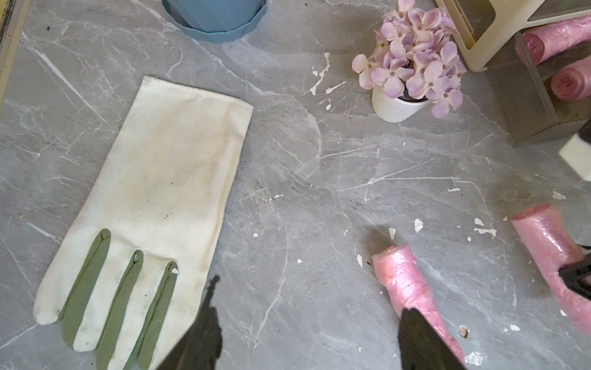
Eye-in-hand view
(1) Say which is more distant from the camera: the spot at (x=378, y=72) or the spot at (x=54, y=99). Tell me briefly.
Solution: The spot at (x=54, y=99) is further.
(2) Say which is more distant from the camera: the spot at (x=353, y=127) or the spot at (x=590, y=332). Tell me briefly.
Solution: The spot at (x=353, y=127) is further.
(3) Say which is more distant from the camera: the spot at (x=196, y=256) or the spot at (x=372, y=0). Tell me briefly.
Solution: The spot at (x=372, y=0) is further.
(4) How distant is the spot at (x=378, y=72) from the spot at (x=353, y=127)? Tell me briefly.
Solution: Close to 83mm.
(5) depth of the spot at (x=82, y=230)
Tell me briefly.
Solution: Close to 305mm.
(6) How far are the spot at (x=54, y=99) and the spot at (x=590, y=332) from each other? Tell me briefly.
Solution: Somewhere around 549mm.
